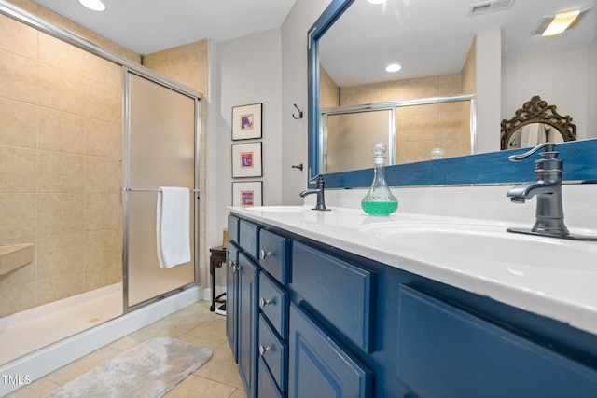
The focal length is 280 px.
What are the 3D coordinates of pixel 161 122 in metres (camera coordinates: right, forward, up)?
(-1.12, 2.28, 0.63)

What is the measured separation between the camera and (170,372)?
154 cm

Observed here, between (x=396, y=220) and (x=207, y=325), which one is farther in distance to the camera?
(x=207, y=325)

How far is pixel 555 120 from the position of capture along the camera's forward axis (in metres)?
0.69

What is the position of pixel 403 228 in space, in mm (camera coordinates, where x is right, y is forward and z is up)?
(277, 735, -79)

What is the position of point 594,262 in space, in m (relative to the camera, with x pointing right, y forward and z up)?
(0.51, 0.48, -0.11)

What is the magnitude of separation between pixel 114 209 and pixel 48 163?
639mm

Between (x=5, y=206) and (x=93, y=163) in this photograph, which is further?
(x=93, y=163)

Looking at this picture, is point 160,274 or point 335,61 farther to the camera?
point 160,274

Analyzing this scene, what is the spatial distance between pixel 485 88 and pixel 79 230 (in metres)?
2.99

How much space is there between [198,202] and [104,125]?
112cm

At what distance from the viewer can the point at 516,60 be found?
0.74 metres

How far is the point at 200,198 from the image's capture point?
2660mm

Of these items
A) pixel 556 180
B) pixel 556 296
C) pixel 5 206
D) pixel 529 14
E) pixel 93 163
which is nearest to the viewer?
pixel 556 296

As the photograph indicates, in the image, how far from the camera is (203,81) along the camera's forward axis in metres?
2.69

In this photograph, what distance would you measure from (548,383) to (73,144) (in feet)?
10.1

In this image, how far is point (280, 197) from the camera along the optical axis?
248 centimetres

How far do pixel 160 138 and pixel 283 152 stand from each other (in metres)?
1.01

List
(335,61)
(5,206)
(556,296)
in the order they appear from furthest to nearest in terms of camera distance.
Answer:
1. (5,206)
2. (335,61)
3. (556,296)

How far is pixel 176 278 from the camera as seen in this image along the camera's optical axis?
8.02 feet

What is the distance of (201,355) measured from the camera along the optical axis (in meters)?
1.72

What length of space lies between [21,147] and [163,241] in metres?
1.24

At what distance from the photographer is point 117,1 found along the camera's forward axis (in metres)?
2.14
